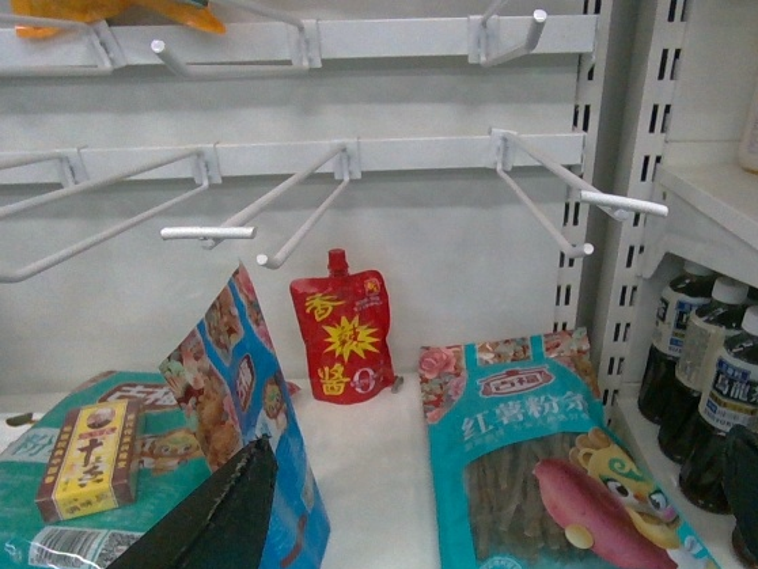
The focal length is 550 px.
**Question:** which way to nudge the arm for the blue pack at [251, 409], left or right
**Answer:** left

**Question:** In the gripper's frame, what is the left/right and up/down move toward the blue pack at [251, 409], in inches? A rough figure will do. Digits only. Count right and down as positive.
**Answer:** -5, 6

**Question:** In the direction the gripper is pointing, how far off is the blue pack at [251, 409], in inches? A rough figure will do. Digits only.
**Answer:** 8

